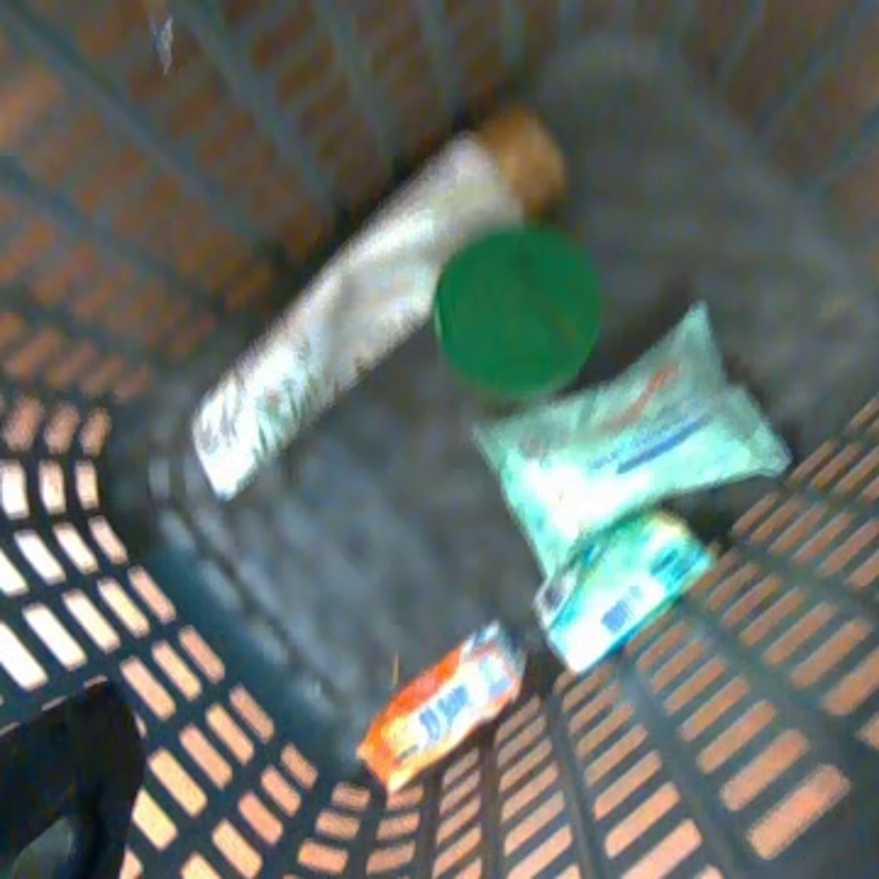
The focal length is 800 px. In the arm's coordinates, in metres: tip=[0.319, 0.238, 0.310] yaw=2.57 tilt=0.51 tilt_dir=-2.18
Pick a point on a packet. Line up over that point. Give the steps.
Packet: at (465, 692)
Spot straight below the gripper: (523, 543)
Gap right in the picture ≈ -0.025 m
Gap up in the picture ≈ -0.060 m
Picture right, in the arm's axes = (cos(yaw), sin(yaw)) = (cos(2.57), sin(2.57)) = (-0.841, 0.541)
Picture up, in the arm's axes = (-sin(yaw), cos(yaw)) = (-0.541, -0.841)
Move = gap right × picture right + gap up × picture up = -0.025 × (-0.841, 0.541) + (-0.060) × (-0.541, -0.841) = (0.053, 0.037) m
New position = tip + move = (0.319, 0.238) + (0.053, 0.037) = (0.372, 0.275) m
Distance to move = √(0.053² + 0.037²) = 0.065 m
Already lined up (within 0.02 m)? 0.065 ≥ 0.02, so no
